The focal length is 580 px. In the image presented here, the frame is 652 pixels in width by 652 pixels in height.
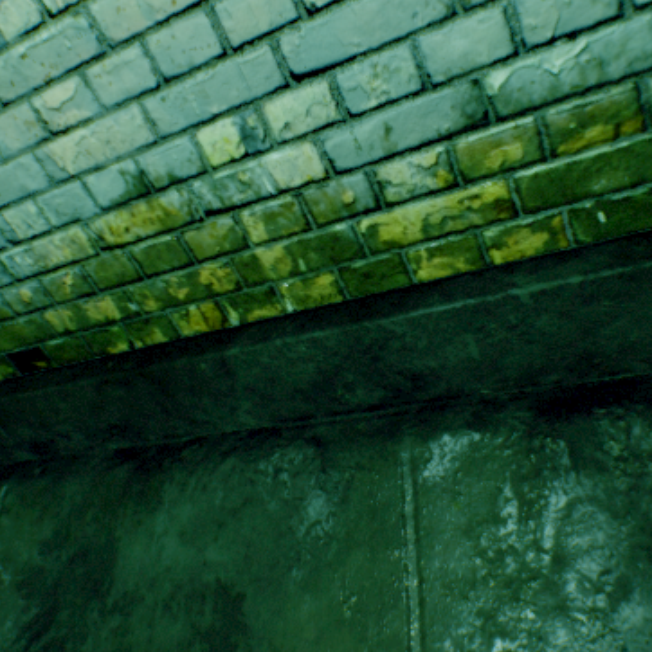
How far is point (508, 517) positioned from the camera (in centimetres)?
104

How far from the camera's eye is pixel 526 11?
0.85 meters

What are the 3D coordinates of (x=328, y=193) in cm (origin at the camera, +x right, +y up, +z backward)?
(1, 27, -113)

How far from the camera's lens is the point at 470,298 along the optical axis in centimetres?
107

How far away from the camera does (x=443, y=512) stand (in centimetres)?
110

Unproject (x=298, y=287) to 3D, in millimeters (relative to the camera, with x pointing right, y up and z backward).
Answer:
(-62, 91, -1288)

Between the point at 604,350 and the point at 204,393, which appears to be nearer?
the point at 604,350

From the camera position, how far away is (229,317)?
4.58 feet

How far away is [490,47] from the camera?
0.89 meters

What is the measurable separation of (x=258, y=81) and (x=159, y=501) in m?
1.00

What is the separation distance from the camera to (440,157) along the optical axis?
1.02 meters

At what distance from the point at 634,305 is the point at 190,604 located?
1.08 m

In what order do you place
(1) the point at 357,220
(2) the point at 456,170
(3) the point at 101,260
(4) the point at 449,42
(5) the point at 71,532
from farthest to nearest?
(5) the point at 71,532 → (3) the point at 101,260 → (1) the point at 357,220 → (2) the point at 456,170 → (4) the point at 449,42

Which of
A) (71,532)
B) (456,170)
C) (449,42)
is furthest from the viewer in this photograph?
(71,532)

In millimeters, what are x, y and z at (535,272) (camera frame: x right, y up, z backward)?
(384, 101, -1046)

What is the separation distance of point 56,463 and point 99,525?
0.32 m

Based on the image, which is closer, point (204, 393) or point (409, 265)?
point (409, 265)

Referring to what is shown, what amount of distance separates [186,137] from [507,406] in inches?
32.7

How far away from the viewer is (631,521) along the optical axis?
0.95 m

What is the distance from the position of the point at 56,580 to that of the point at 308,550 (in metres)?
0.73

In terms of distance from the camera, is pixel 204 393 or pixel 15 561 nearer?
pixel 204 393

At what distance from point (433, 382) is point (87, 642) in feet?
3.23

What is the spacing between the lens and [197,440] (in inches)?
59.4
